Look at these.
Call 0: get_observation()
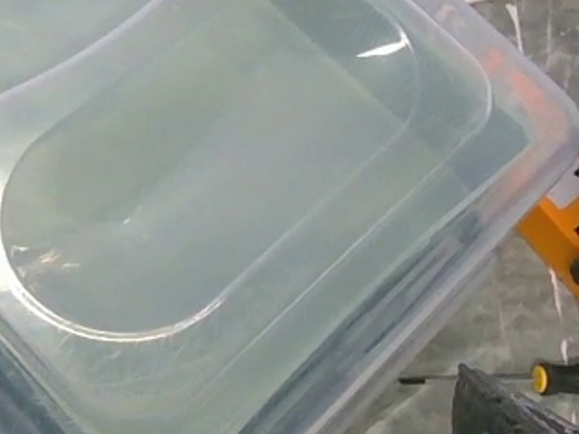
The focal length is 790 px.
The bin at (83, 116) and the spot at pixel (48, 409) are 8 cm apart.
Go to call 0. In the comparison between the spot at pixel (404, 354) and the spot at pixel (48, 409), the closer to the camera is the spot at pixel (48, 409).
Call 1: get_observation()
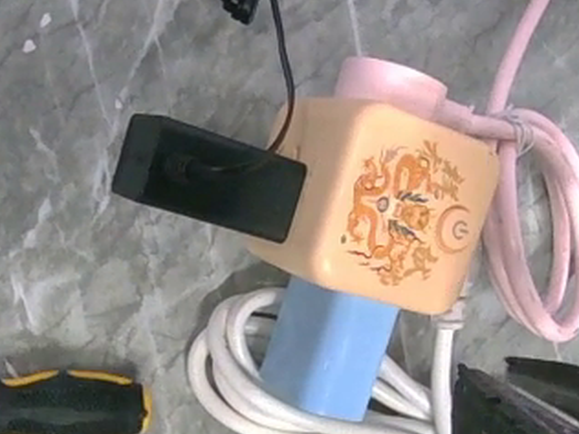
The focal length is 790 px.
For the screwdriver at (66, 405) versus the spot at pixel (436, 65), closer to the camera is the screwdriver at (66, 405).
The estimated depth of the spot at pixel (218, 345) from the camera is 29 cm.
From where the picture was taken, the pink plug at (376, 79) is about 25 cm away.
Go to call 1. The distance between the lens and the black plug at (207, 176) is 23 cm.
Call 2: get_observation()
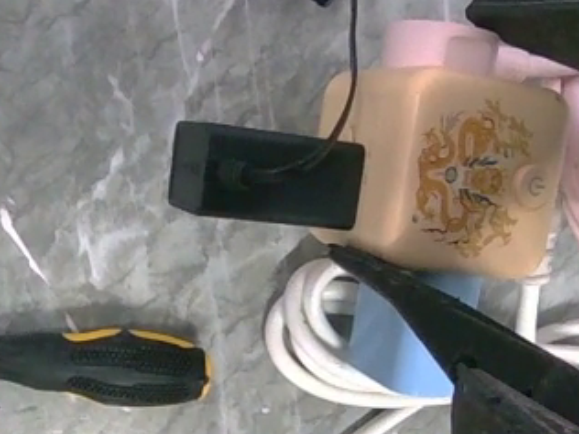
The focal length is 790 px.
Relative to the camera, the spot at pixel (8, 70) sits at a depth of 25 cm.
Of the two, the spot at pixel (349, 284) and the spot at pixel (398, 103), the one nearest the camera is the spot at pixel (398, 103).
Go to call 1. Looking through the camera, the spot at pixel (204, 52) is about 30 cm away.
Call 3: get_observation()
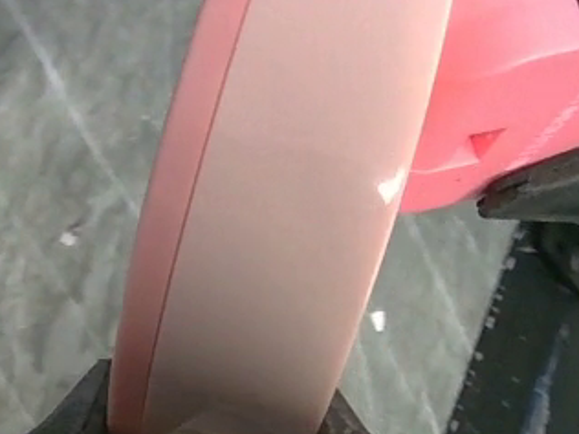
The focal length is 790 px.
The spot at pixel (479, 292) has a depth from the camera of 43 cm.
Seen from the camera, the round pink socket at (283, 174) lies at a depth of 9 cm.
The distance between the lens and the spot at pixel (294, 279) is 9 cm.
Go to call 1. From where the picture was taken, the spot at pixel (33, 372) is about 27 cm away.
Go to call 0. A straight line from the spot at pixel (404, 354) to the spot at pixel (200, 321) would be 14 cm long.
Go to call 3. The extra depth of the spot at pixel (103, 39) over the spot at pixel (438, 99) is 17 cm.
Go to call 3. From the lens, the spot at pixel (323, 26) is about 9 cm away.
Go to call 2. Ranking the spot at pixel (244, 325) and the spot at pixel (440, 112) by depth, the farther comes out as the spot at pixel (244, 325).
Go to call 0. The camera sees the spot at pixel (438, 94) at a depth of 23 cm.
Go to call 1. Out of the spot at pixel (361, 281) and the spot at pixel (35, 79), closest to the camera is the spot at pixel (361, 281).
